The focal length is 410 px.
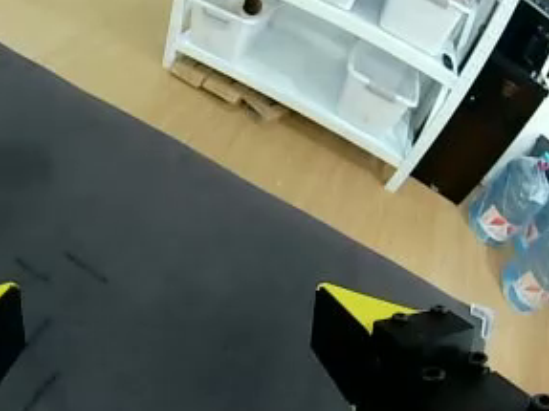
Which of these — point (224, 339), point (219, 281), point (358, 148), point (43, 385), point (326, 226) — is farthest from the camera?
point (358, 148)

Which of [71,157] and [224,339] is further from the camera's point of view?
[71,157]

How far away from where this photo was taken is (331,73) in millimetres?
1754

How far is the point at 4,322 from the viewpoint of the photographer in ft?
0.274

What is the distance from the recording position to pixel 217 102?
1650 millimetres

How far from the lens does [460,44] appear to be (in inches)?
56.17

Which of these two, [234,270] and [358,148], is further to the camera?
[358,148]

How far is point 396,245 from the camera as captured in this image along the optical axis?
1.499 m

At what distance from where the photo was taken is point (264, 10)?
1.478 meters

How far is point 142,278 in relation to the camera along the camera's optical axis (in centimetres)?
33.2

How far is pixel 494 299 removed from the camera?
1506 millimetres

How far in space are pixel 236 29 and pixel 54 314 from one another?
1417mm

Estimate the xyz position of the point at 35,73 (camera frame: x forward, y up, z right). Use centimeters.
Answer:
(42.7, 16.4, -29.9)

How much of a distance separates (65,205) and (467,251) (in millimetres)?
1661

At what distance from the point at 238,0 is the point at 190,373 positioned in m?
1.479

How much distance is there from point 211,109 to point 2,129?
1292 millimetres

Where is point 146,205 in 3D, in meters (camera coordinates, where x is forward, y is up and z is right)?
(0.377, -0.001, -0.123)

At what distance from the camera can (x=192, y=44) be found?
5.211 ft

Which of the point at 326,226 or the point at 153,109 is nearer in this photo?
the point at 326,226

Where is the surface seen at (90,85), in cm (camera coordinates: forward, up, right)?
(147.5, 48.9, -74.1)

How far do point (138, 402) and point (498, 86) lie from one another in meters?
1.580

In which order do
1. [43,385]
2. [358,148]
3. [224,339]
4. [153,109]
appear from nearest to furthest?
[43,385], [224,339], [153,109], [358,148]

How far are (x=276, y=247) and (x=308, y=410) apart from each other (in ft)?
0.534
